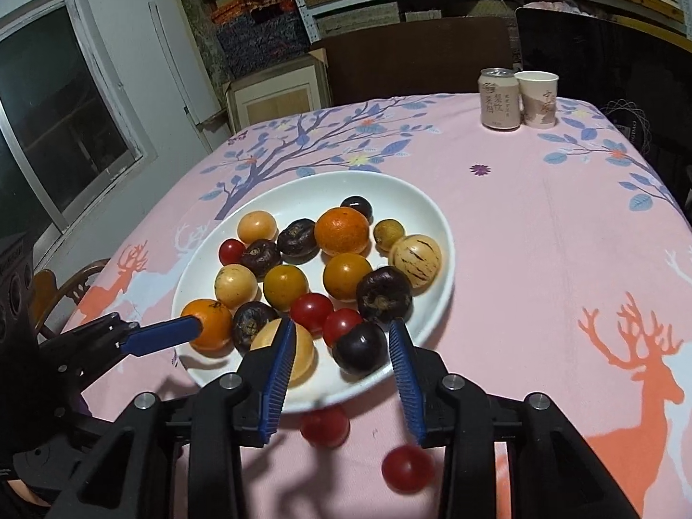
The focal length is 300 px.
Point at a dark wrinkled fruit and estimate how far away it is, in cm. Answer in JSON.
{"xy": [383, 293], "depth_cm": 19.0}
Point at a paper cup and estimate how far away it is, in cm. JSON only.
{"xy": [538, 84], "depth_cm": 31.0}
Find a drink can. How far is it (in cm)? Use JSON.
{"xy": [498, 84], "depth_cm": 33.4}
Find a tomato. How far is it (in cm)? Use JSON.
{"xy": [407, 467], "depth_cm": 12.1}
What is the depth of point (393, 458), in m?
0.129
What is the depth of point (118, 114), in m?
1.028
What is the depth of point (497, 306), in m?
0.199
